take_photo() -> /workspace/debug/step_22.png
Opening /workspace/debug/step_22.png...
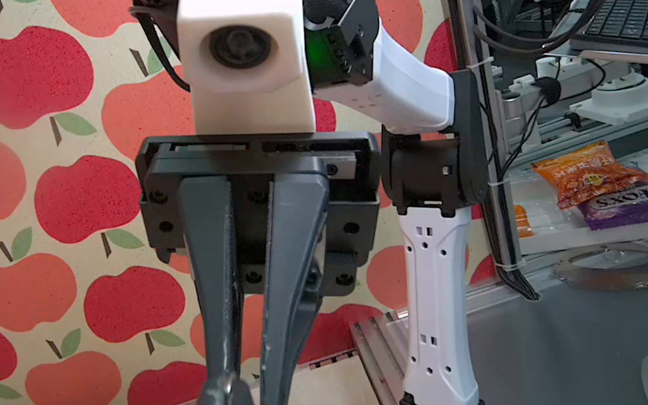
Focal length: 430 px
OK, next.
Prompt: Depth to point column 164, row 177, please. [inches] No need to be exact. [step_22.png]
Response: 7

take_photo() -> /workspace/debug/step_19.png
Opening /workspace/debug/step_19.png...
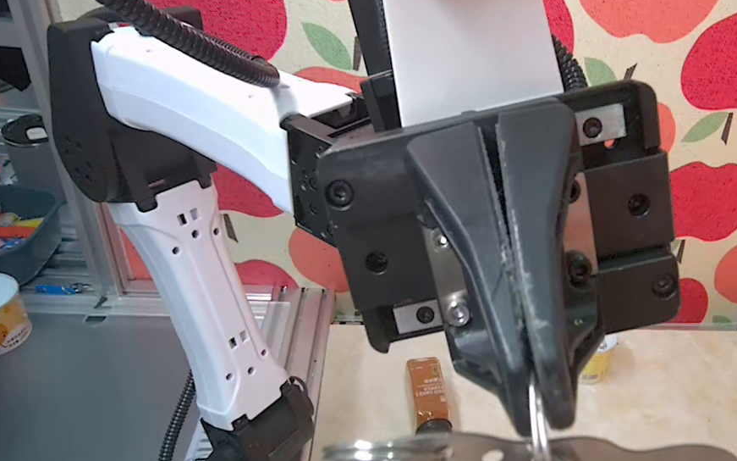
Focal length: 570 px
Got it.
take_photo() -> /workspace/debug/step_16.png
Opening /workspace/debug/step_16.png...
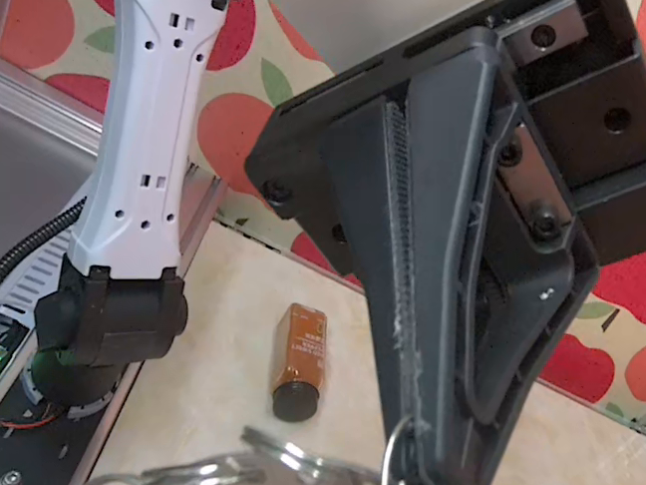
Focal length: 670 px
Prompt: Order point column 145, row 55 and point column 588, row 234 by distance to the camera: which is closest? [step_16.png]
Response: point column 588, row 234

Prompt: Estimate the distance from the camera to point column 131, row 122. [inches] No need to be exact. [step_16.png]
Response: 19

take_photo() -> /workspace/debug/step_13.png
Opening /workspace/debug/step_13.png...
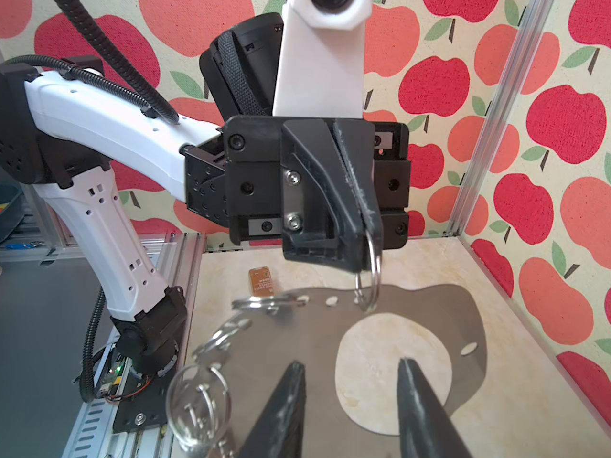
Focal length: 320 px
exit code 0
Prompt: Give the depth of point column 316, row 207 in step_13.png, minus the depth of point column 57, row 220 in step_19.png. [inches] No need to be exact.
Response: -33

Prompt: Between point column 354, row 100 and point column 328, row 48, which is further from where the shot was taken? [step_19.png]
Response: point column 328, row 48

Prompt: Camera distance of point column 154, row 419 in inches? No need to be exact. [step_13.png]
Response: 21

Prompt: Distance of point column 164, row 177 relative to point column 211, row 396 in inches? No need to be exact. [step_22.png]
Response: 4

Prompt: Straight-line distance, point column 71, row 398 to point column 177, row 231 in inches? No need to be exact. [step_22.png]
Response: 32

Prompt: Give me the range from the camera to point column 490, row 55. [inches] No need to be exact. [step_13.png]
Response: 27

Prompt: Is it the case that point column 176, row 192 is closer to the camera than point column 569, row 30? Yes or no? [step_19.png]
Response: Yes.

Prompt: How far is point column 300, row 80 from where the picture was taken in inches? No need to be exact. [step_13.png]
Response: 6

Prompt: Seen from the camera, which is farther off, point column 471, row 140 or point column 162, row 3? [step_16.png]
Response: point column 162, row 3

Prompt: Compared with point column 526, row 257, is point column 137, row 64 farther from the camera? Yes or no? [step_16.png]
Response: Yes.

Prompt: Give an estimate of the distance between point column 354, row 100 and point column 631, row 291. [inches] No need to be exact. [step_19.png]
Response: 8

